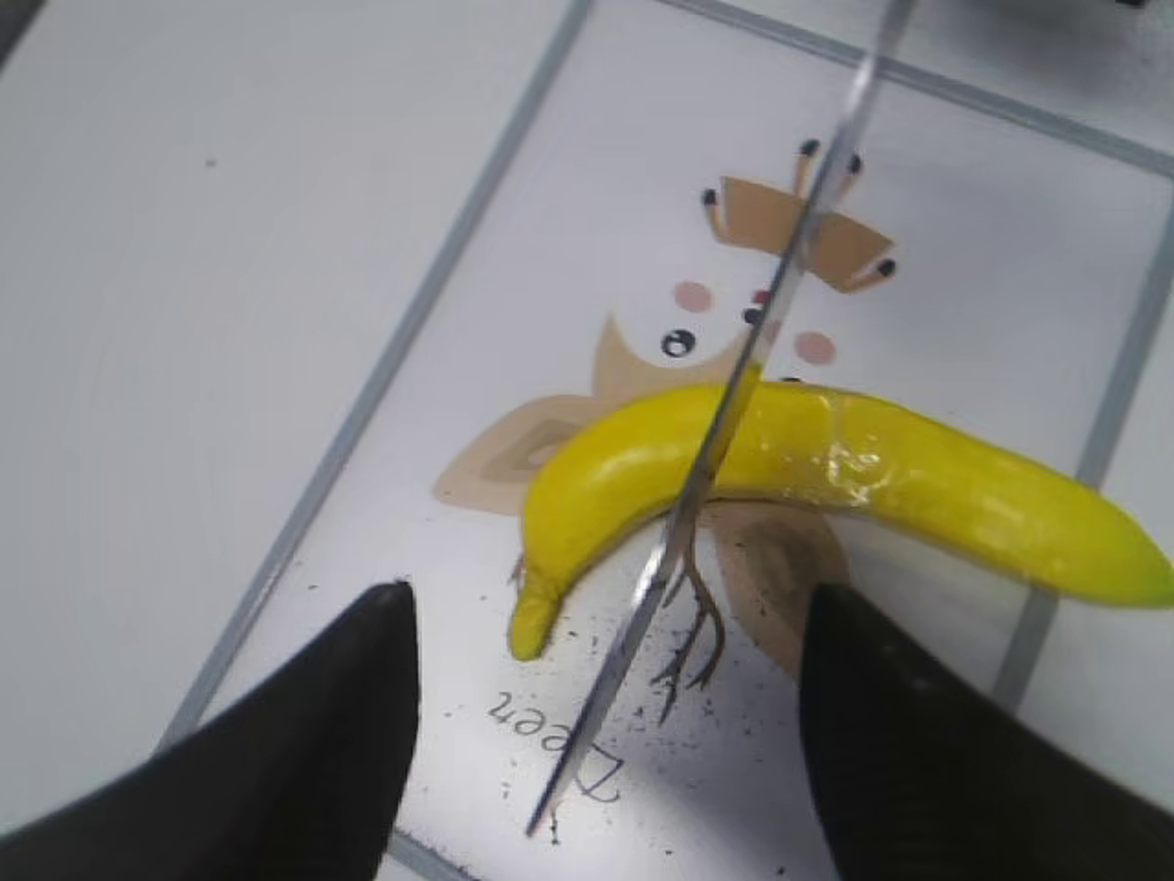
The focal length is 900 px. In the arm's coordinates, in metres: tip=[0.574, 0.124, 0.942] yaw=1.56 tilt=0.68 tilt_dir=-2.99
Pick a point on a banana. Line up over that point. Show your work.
Banana: at (820, 448)
Where the gripper would land: (666, 685)
Error right in the image ≈ 0.045 m
Error up in the image ≈ 0.062 m
Image right, in the arm's axes = (cos(yaw), sin(yaw)) = (cos(1.56), sin(1.56)) = (0.011, 1.000)
Image up, in the arm's axes = (-sin(yaw), cos(yaw)) = (-1.000, 0.011)
Move = error right · image right + error up · image up = 0.045 · (0.011, 1.000) + 0.062 · (-1.000, 0.011) = (-0.062, 0.046) m
Goal = tip + move = (0.574, 0.124) + (-0.062, 0.046) = (0.512, 0.170) m
Length of the move = √((-0.062)² + 0.046²) = 0.077 m
Lined up to begin with (within 0.02 m)? 0.077 ≥ 0.02, so no
